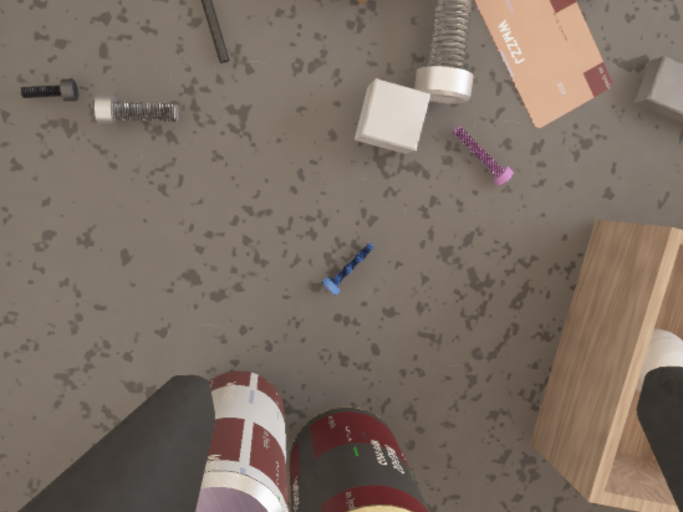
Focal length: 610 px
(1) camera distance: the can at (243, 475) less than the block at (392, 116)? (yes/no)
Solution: yes
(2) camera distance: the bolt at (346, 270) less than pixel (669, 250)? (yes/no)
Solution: no
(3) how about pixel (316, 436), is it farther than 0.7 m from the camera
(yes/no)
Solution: no
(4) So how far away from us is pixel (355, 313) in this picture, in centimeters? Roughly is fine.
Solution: about 36 cm
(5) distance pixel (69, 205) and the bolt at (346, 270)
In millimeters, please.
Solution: about 156 mm
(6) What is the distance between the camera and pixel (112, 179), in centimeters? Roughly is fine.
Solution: about 33 cm
